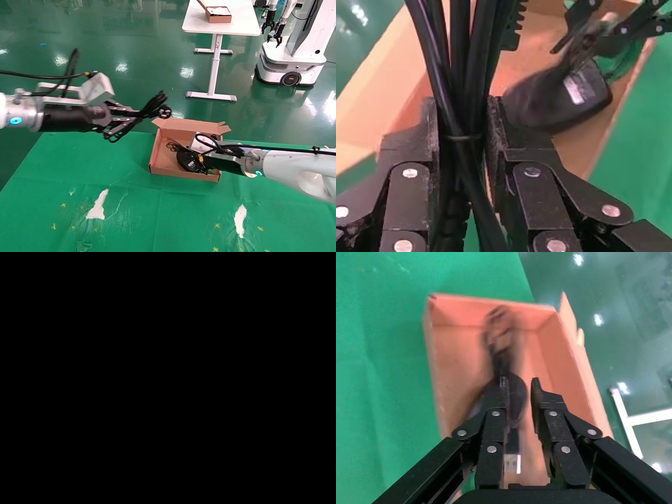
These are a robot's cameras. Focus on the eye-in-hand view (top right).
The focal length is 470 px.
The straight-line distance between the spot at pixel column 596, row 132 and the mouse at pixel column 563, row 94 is 51 millimetres.
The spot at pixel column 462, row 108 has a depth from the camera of 152 millimetres.
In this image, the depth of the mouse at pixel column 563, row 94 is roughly 435 millimetres.
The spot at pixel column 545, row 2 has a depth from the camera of 509 millimetres.
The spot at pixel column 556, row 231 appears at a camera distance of 103 millimetres.
